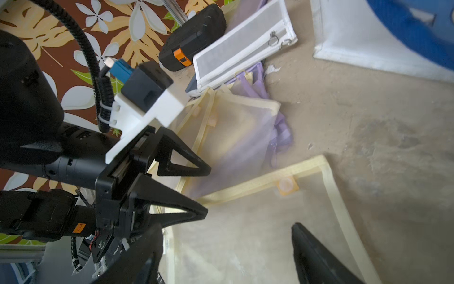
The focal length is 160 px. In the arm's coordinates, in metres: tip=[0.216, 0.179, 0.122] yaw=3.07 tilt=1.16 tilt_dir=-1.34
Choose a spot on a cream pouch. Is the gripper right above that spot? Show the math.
Cream pouch: pixel (270, 233)
Spot straight below the gripper: (285, 245)
Offset right in the picture ≈ -0.016 m
Offset up in the picture ≈ 0.011 m
Picture right, in the arm's axes = (cos(yaw), sin(yaw)) = (cos(3.07), sin(3.07)) = (-0.997, 0.072)
Picture up, in the arm's axes = (-sin(yaw), cos(yaw)) = (-0.072, -0.997)
Move = offset right * picture right + offset up * picture up = -0.016 * (-0.997, 0.072) + 0.011 * (-0.072, -0.997) = (0.015, -0.012) m
Goal = tip + move = (0.216, 0.179) + (0.015, -0.012) = (0.231, 0.167) m
Length of the move = sqrt(0.015^2 + (-0.012)^2) = 0.019 m
Lined up (within 0.02 m)? 0.019 < 0.02, so yes
